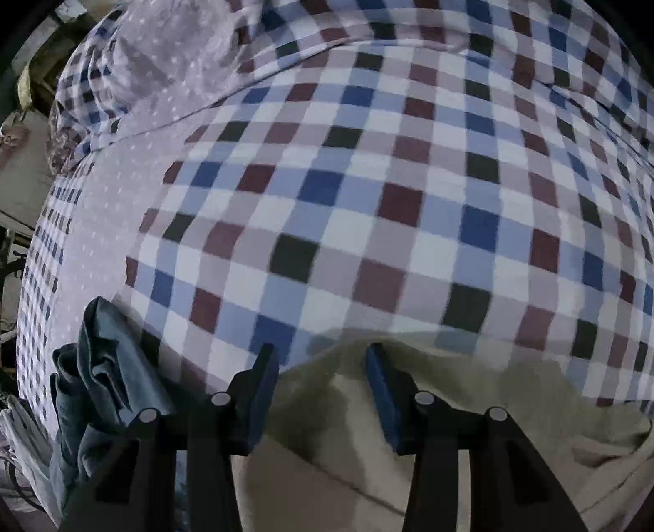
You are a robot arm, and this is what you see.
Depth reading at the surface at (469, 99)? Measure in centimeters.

Approx. 14.7 centimeters.

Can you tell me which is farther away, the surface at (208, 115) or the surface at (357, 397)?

The surface at (208, 115).

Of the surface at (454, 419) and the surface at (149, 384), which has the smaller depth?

The surface at (454, 419).

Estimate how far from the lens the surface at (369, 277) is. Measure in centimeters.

Approx. 12.8 centimeters.

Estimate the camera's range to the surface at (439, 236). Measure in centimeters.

Approx. 12.6 centimeters.

